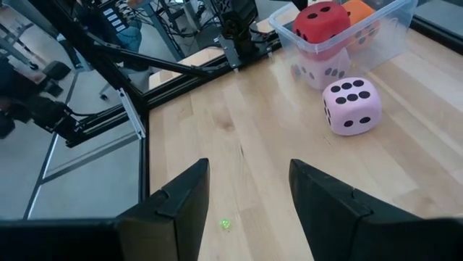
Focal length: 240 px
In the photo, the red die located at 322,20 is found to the right of the gripper.
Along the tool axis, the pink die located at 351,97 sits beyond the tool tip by 29.9 centimetres.
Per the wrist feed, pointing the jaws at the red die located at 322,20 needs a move up.
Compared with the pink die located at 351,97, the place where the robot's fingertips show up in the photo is lower.
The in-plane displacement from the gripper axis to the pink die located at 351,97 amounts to 19.7 centimetres right and 3.5 centimetres down.
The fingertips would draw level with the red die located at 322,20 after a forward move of 36.3 centimetres.
